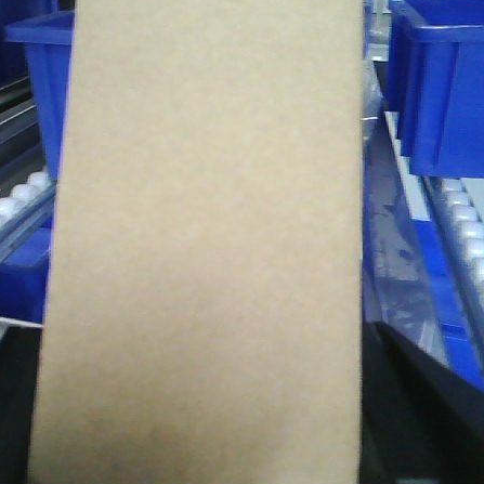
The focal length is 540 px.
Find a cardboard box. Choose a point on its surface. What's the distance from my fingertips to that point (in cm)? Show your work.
Where the fingertips would meet: at (189, 347), depth ≈ 12.0 cm
Cardboard box: at (199, 232), depth ≈ 8.8 cm
Ahead = object depth - fingertip depth = 8.8 - 12.0 = -3.2 cm
Right of the fingertips ≈ 0.2 cm
Down from the fingertips ≈ -2.7 cm
Straight-line distance = sqrt(ahead^2 + right^2 + down^2) = sqrt((-3.2)^2 + 0.2^2 + (-2.7)^2) = 4.2 cm
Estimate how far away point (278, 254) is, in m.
0.088
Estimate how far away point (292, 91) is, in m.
0.091
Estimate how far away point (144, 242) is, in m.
0.088
